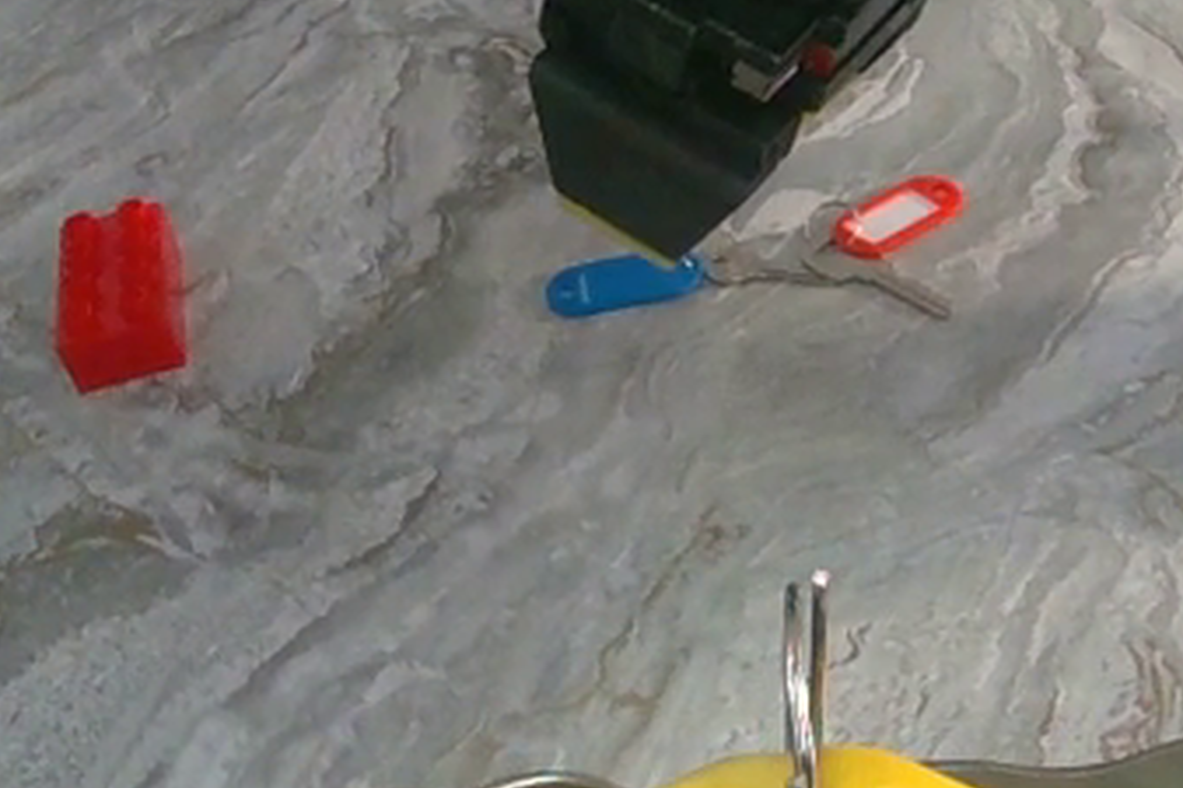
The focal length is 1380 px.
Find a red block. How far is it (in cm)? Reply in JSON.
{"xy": [117, 260], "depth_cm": 41.7}
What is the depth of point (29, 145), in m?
0.509
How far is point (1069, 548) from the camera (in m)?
0.338
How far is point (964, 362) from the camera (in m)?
0.391
